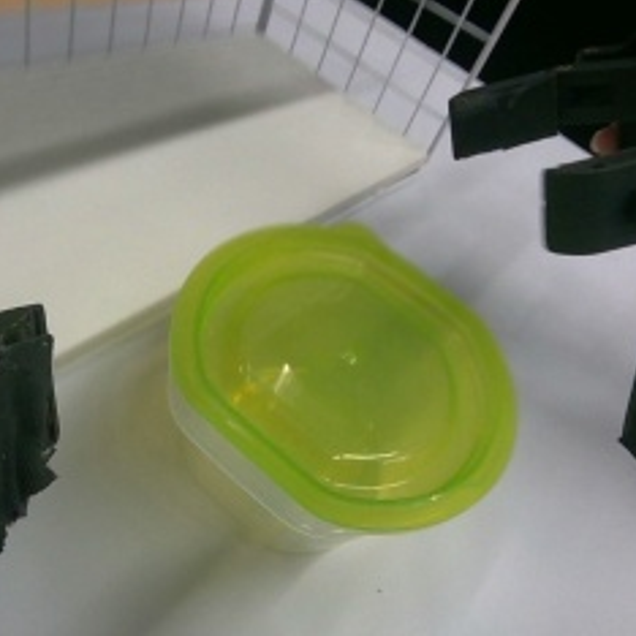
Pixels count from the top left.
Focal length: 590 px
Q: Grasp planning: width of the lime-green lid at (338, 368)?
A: 10.1 centimetres.
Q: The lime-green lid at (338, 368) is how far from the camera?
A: 17.9 centimetres.
